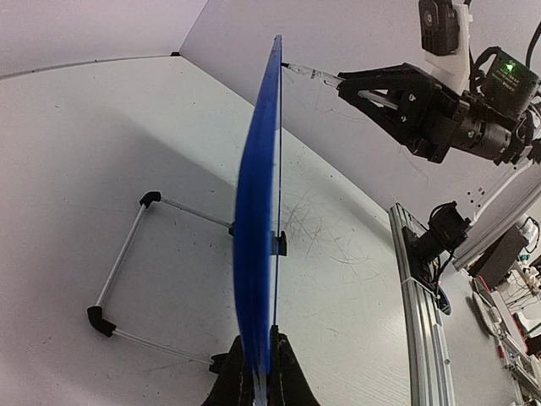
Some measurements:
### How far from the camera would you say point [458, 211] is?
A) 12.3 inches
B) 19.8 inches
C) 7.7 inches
B

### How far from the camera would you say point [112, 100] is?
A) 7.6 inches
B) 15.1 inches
B

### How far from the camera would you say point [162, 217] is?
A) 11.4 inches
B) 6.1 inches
A

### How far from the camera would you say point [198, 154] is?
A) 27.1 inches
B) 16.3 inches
B

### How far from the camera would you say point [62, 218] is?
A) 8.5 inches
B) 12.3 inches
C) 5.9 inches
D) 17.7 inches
A

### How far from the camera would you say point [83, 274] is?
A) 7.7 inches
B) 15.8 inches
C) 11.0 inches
A

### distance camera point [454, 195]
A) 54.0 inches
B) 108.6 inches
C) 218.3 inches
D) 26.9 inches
D

